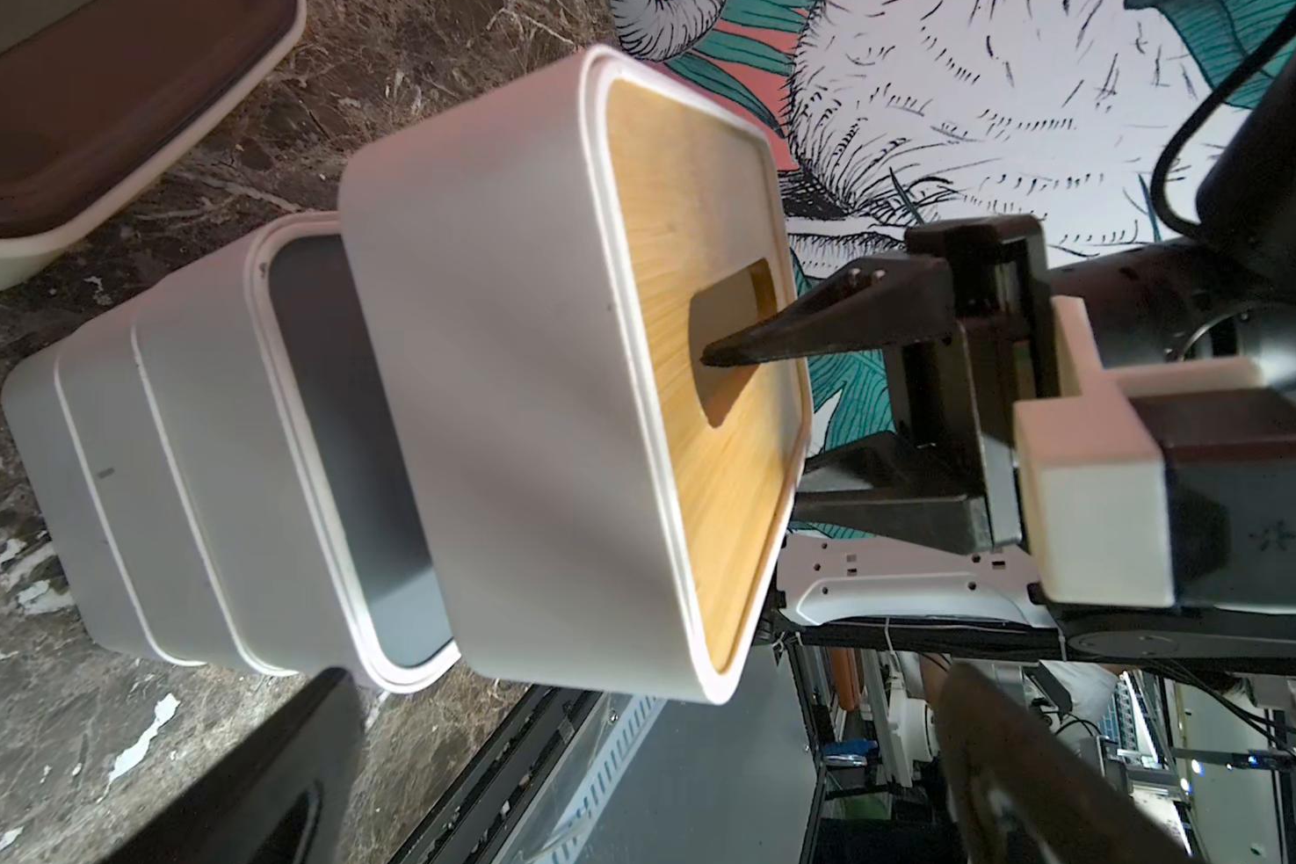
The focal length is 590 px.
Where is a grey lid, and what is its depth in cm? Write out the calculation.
Location: (352, 444)
Opposite edges: (296, 238), (418, 666)
Size in pixels = sqrt((418 - 296)**2 + (666 - 238)**2) = 445 px
Real size ~ 10.8 cm
Distance from the camera = focal length * real size / size in pixels = 590 * 10.8 / 445 = 14.3 cm
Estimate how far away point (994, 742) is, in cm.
8.0
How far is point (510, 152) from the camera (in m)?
0.096
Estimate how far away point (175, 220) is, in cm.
28.4
